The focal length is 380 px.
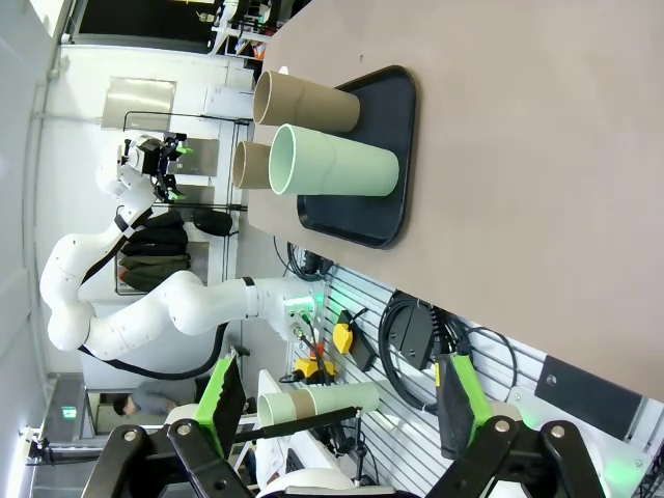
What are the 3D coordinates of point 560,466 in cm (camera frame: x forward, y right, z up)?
(8.2, 6.5, -6.0)

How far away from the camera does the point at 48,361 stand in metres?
3.522

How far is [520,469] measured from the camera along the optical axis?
0.094 metres

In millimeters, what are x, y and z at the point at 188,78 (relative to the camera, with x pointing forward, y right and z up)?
(3632, -1624, 2030)

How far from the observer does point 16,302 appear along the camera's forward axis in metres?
2.657

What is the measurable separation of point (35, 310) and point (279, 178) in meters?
4.353

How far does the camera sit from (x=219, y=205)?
407.9cm

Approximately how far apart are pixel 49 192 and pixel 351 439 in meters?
4.142

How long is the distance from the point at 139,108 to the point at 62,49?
4.193ft

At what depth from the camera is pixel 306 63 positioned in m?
0.767

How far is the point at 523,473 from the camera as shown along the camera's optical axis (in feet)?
0.308

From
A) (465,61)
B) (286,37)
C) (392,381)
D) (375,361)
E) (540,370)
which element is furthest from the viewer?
(286,37)

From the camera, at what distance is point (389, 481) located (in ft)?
2.390

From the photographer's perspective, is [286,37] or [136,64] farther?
[136,64]

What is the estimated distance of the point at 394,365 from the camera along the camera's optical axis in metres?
0.734

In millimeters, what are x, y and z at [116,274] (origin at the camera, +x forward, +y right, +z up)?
(3738, -2446, -165)

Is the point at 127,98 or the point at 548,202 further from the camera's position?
the point at 127,98

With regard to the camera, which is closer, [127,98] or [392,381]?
[392,381]

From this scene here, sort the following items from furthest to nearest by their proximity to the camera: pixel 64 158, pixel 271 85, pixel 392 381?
pixel 64 158 > pixel 392 381 > pixel 271 85

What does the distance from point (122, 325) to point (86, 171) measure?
3.524 m

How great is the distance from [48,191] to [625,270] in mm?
4569

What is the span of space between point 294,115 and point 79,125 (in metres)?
4.020

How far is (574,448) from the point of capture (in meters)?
0.086
